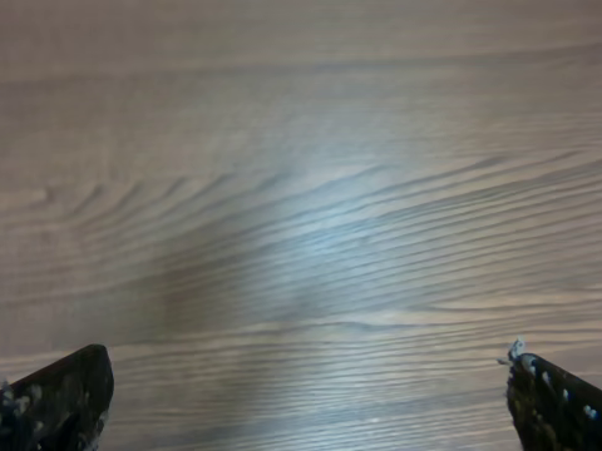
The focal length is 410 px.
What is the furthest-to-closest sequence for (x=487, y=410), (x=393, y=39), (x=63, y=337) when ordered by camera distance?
(x=393, y=39)
(x=487, y=410)
(x=63, y=337)

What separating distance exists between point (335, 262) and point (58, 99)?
0.827 feet

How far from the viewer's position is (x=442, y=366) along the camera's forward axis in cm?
32.7

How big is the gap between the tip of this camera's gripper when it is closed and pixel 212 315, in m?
0.235

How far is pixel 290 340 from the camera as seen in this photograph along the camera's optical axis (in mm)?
319

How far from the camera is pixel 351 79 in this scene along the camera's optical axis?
0.343 meters

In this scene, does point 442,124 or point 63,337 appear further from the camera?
point 442,124

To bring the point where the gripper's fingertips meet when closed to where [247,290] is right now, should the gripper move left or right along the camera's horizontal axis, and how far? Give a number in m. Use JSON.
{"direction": "left", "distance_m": 0.044}

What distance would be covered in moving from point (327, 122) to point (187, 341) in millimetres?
207

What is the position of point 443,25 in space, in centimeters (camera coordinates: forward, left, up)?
(35.5, -12.7, 17.8)

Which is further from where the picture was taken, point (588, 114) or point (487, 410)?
point (588, 114)

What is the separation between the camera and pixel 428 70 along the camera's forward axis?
35.0cm

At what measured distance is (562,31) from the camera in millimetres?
365

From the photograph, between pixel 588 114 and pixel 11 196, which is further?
pixel 588 114

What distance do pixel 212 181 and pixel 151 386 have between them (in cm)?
16.3

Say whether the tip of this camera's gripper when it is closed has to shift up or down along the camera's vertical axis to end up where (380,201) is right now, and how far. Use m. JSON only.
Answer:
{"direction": "up", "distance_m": 0.054}

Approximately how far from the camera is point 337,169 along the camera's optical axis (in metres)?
0.335

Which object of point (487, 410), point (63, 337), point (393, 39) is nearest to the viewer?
point (63, 337)

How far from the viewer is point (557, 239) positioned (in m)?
0.345

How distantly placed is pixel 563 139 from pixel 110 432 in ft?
1.457

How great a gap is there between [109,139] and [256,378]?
21.9cm

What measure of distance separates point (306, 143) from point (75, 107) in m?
0.183

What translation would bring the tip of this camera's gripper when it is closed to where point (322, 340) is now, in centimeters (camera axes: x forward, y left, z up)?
(22.6, -1.5, -5.7)

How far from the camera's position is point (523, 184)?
34.7cm

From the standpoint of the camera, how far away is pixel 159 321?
1.027 feet

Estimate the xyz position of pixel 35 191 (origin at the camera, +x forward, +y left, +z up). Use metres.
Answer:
(0.315, 0.201, 0.026)

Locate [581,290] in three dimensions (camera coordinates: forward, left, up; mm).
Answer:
(343, -244, -56)
